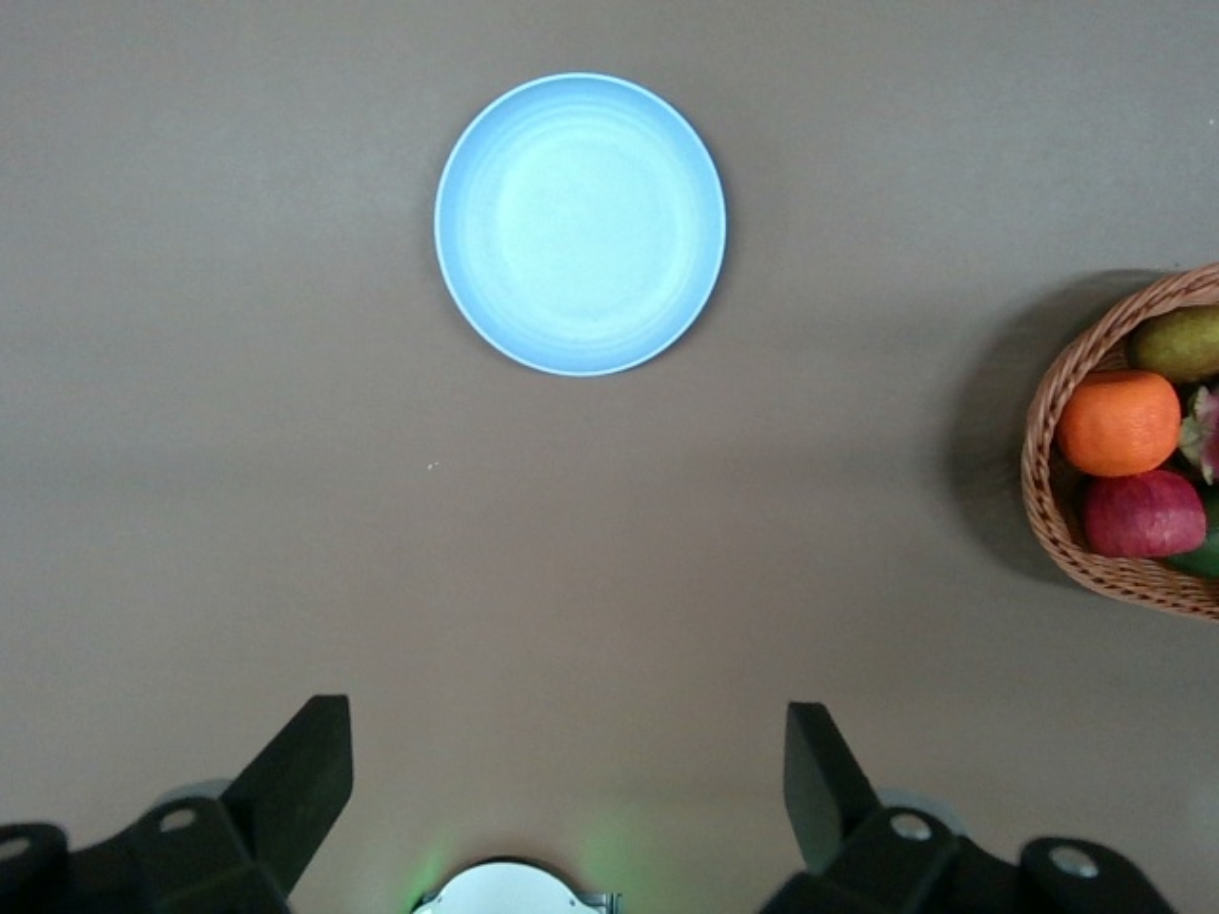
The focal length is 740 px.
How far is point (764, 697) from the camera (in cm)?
63.7
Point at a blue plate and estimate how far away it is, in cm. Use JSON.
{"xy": [581, 223], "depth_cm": 52.2}
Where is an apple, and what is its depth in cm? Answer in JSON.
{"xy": [1145, 513], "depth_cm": 49.3}
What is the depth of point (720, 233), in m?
0.502
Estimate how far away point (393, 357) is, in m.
0.557
